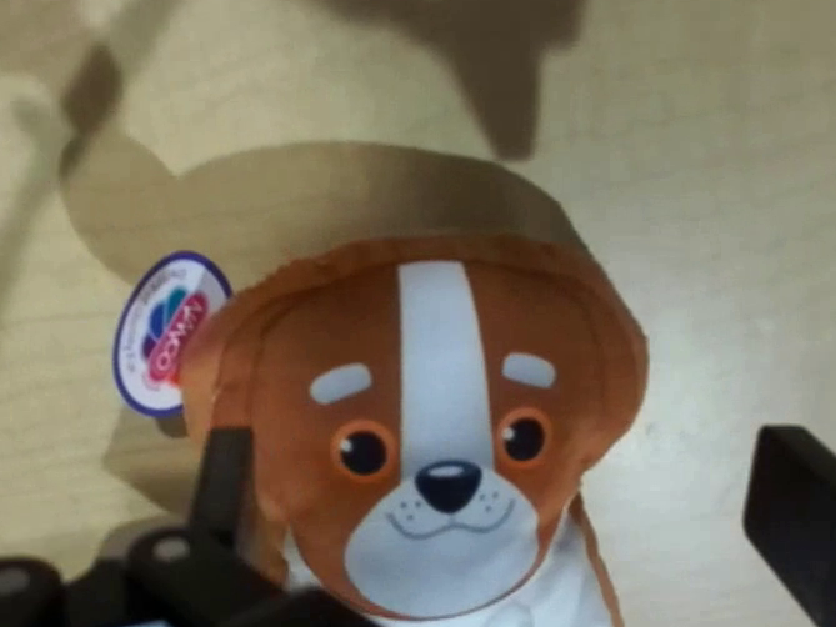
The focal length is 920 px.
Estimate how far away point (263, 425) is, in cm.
19.4
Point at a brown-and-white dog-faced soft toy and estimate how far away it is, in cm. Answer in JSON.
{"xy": [421, 362], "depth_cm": 19.0}
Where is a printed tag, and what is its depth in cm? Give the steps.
Location: (183, 291)
Edge pixels: (132, 406), (197, 253)
Span in the image = √((197 - 132)² + (406 - 253)²) = 166 px
True span ≈ 3.7 cm
Depth = focal length · true span / span in the image = 920 · 3.7 / 166 = 20.5 cm
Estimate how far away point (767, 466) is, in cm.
15.4
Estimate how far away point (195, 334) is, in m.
0.20
